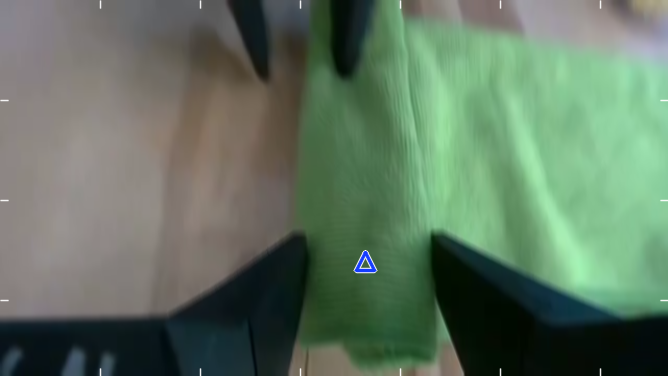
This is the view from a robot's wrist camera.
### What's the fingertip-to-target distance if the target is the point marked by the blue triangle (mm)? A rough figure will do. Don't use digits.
nine millimetres

